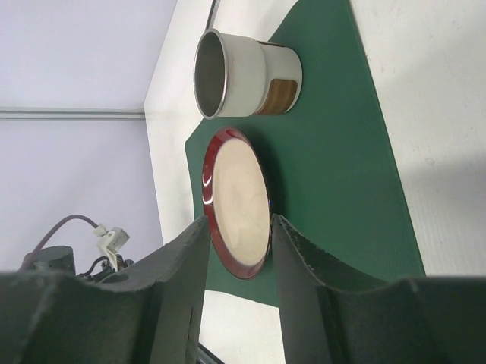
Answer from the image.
Tapping the placemat @ column 324, row 153 on its right edge sends it which way, toward the centre or away from the centre of the image?

Toward the centre

Suppose the arm on whichever side of the frame is closer handles the placemat @ column 324, row 153. Is that the right-side arm?

Yes

